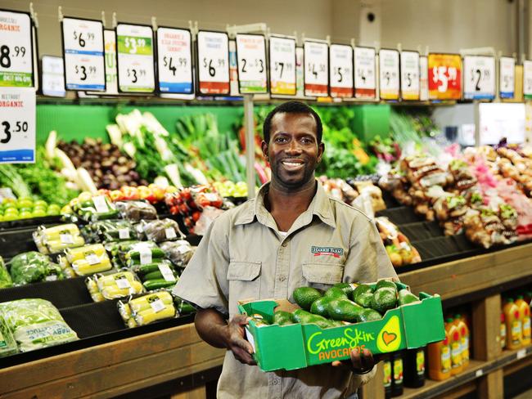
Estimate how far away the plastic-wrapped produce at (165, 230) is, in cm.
415.2
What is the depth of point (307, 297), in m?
2.15
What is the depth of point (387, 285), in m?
2.17
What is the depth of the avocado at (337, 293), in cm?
211.9
